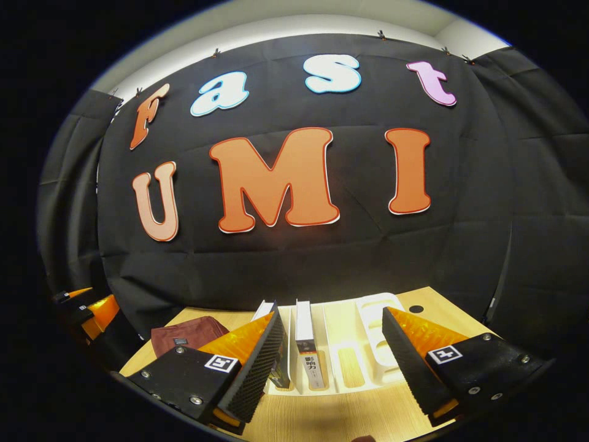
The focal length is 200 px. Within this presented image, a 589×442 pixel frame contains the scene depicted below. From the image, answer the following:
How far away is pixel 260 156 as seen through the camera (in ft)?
1.64

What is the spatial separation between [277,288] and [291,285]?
55mm

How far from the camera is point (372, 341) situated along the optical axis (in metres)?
0.28

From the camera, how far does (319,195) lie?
1.710 ft

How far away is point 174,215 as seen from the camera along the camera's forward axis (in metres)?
0.57

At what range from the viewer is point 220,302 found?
0.68 meters

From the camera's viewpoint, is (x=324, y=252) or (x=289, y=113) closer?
(x=289, y=113)

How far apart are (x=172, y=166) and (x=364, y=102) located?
0.63 m

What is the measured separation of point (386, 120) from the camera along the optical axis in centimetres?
46.4

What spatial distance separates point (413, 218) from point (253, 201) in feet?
1.60

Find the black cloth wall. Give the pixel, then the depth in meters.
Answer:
(481,245), 0.501 meters

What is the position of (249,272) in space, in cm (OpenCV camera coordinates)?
(-15.2, 18.8, 61.4)

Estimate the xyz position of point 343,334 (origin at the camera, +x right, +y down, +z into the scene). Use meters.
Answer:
(0.122, 0.346, 0.435)

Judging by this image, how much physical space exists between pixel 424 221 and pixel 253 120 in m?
0.64

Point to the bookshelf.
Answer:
(377, 325)

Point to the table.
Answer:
(328, 418)

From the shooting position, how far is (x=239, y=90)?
0.47 metres

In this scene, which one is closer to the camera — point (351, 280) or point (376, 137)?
point (376, 137)

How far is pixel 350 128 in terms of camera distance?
1.559 feet

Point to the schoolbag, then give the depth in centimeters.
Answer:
(183, 334), 43.0 centimeters
